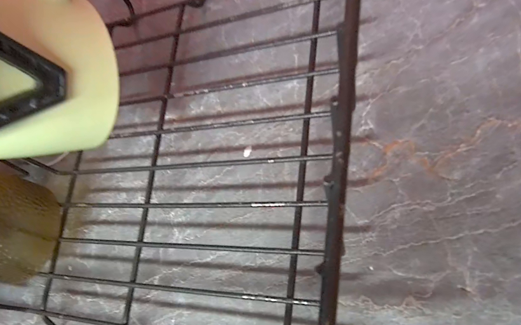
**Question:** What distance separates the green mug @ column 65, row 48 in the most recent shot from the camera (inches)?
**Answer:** About 8.6 in.

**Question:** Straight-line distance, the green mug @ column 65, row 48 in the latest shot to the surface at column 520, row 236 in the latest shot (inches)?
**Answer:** About 9.4 in.

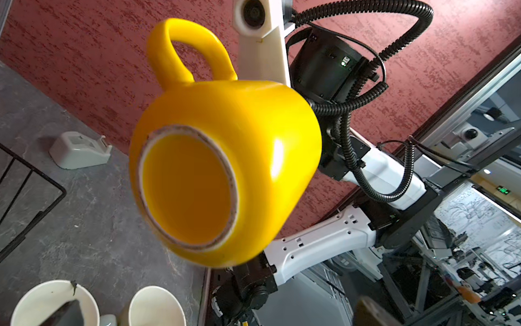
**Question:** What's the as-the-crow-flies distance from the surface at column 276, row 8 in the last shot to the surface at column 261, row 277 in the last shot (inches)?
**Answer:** About 15.6 in.

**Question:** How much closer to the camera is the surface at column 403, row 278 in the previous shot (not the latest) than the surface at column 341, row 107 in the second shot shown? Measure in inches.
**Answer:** 2.9 in.

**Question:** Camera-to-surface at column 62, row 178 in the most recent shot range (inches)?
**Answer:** About 18.8 in.

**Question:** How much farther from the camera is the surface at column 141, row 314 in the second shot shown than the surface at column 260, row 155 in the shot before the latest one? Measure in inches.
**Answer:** 2.5 in.

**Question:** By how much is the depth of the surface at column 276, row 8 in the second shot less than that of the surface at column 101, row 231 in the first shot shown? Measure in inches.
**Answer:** 4.7 in.

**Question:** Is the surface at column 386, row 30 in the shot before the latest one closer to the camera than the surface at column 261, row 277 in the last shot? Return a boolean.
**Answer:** True

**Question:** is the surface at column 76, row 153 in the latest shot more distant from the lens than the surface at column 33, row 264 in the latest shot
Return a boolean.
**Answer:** True

